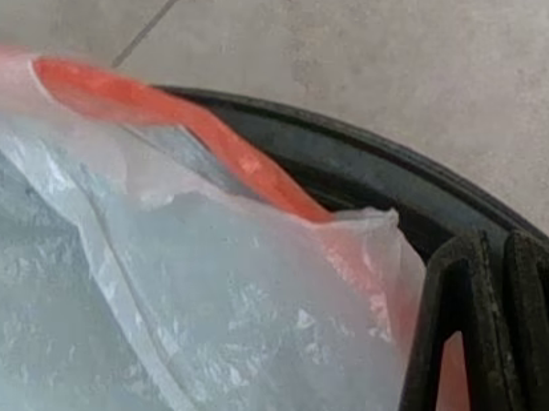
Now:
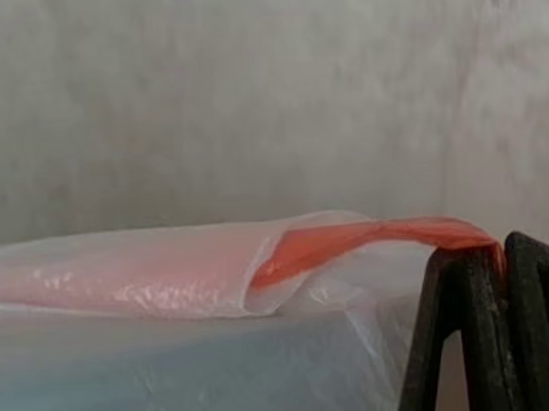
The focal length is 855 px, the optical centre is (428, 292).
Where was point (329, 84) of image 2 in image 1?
[513, 84]
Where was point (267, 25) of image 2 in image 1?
[466, 33]
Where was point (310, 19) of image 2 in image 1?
[502, 30]
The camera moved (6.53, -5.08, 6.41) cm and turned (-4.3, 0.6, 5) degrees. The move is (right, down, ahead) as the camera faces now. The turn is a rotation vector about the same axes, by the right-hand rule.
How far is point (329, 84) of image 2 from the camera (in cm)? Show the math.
In image 1: (513, 84)
Lens distortion: small
Without the rotation = (513, 84) rotated by (4.3, -0.6, -5) degrees = (484, 9)
Parallax in x = 484 - 329 = 155 px
Pixels from centre = 484 - 428 = 56 px
Depth = (focal length * move right - pixels from centre * move ahead) / parallax = (855 * 6.53 - 56 * 6.41) / 155 = (5583.15 - 358.96) / 155 = 5224.19 / 155 = 33.7 cm
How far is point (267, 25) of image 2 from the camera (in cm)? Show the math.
In image 1: (466, 33)
Lens distortion: small
Without the rotation = (466, 33) rotated by (4.3, -0.6, -5) degrees = (432, -41)
Parallax in x = 432 - 267 = 165 px
Pixels from centre = 432 - 428 = 4 px
Depth = (focal length * move right - pixels from centre * move ahead) / parallax = (855 * 6.53 - 4 * 6.41) / 165 = (5583.15 - 25.64) / 165 = 5557.51 / 165 = 33.7 cm
